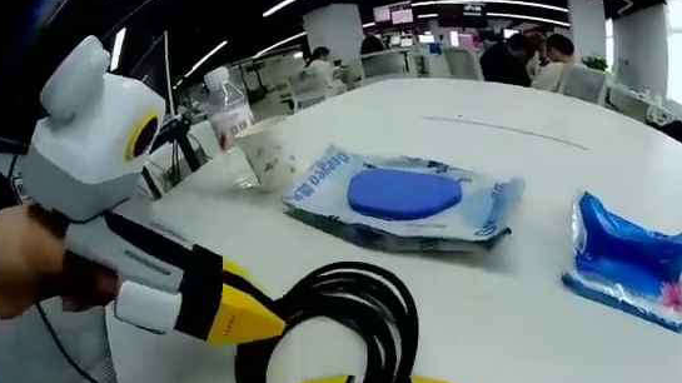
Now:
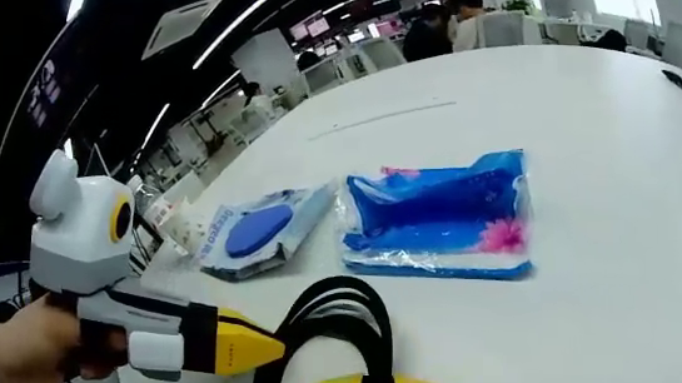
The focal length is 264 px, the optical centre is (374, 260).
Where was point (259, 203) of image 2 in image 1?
[393, 162]
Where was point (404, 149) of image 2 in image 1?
[565, 177]
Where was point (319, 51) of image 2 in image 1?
[394, 40]
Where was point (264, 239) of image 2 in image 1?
[426, 211]
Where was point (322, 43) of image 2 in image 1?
[399, 33]
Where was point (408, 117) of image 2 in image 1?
[548, 143]
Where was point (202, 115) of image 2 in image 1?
[252, 64]
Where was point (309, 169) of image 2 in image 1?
[448, 150]
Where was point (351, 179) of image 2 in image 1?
[586, 195]
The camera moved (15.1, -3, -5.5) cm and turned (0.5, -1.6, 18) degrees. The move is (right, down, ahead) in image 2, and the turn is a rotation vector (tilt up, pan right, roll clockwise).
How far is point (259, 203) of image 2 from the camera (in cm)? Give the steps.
In image 1: (393, 162)
Lens distortion: too large to triangulate
Depth ≈ 33.2 cm
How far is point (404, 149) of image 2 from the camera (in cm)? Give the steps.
In image 1: (565, 177)
Lens distortion: too large to triangulate
Depth ≈ 28.4 cm
